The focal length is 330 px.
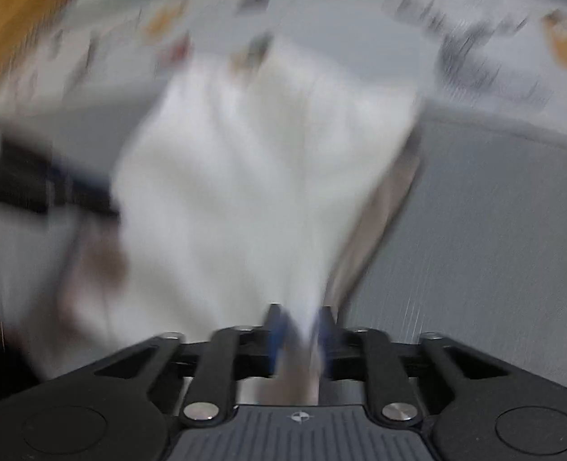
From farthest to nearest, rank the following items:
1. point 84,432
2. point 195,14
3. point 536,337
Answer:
point 195,14, point 536,337, point 84,432

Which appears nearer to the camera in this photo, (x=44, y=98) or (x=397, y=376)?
(x=397, y=376)

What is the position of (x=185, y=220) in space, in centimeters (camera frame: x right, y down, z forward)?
(-5.9, -0.6, 19.9)

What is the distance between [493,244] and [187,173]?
218mm

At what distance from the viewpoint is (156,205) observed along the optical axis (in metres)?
0.209

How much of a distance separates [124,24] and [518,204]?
71.6 cm

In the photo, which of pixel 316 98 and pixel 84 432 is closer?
pixel 84 432

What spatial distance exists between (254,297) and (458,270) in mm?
143

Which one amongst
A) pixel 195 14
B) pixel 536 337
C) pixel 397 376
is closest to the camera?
pixel 397 376

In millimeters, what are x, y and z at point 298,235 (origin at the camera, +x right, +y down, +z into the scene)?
(8, 3, 176)

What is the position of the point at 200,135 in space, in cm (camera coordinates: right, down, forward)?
(-5.8, -6.5, 22.1)

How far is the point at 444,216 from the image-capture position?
0.750ft

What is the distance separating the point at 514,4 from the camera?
0.306m

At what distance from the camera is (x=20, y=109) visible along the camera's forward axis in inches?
21.26

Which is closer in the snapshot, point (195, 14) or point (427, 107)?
point (427, 107)

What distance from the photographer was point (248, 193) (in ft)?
0.637

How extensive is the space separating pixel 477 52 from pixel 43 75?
0.841 metres

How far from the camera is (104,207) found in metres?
0.214

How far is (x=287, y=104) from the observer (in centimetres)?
21.1

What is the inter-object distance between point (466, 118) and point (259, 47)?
25.3 cm

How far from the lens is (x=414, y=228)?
0.232 meters

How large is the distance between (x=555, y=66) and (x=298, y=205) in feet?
1.146

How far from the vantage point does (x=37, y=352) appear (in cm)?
28.3
